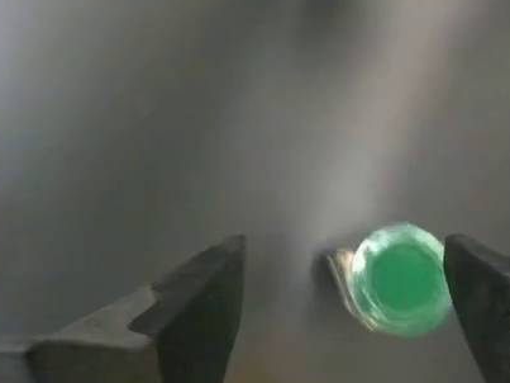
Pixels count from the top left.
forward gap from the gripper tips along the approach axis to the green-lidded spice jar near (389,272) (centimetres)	5.0
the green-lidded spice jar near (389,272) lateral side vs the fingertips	right
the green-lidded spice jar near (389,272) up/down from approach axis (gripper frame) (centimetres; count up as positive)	-3.9
